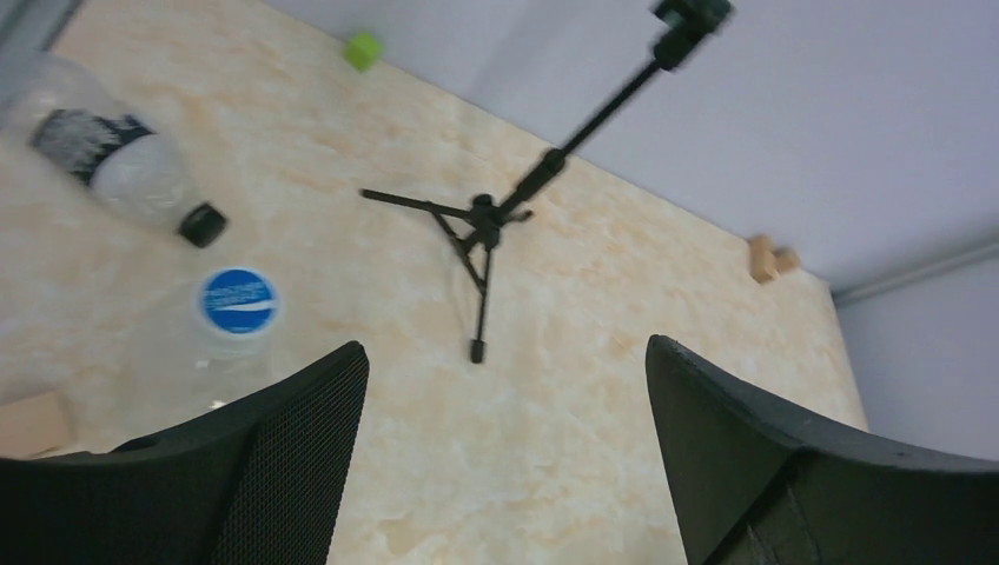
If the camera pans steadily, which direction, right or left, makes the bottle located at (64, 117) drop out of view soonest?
right
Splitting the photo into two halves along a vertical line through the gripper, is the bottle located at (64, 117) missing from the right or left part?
right
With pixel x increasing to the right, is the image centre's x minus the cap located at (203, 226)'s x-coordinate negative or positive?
positive
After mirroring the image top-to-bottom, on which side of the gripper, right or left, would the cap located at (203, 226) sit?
left
